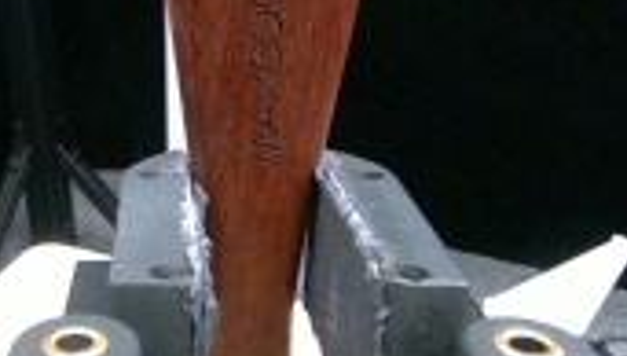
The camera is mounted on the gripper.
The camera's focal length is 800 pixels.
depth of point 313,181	10 centimetres.
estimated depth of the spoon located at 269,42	9 centimetres.
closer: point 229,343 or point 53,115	Point 229,343.
